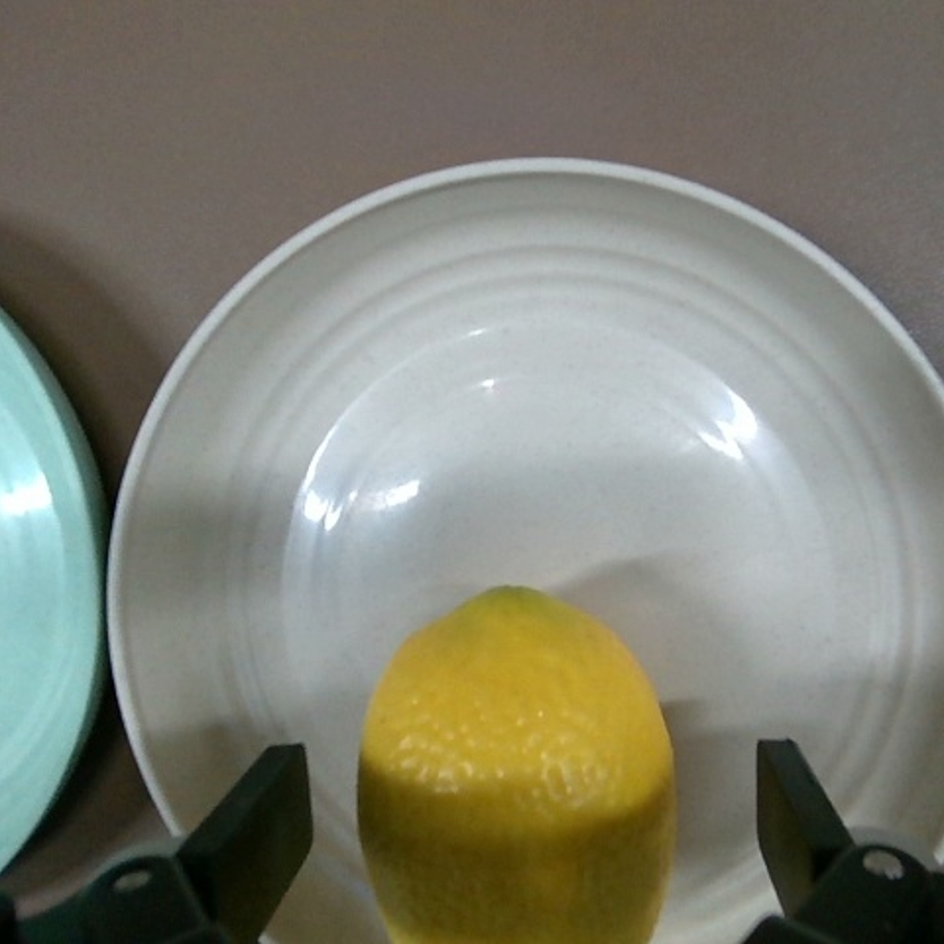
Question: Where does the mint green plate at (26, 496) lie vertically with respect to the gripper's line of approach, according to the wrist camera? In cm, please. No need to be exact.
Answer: 5 up

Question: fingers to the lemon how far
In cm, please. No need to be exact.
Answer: 4

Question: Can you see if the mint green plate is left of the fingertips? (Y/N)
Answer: Y

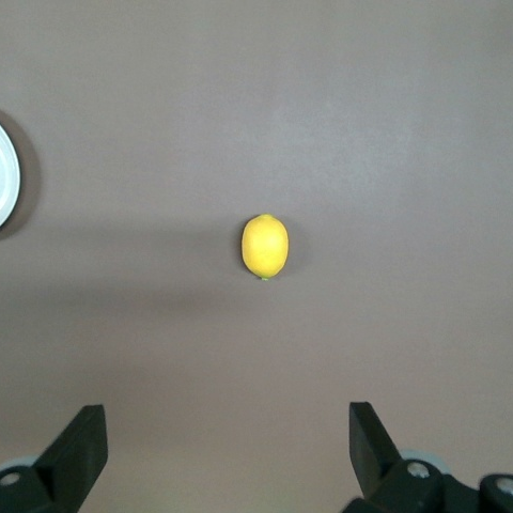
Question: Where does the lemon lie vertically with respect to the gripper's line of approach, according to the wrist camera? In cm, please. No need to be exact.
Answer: 4 up

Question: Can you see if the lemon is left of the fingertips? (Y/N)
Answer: N

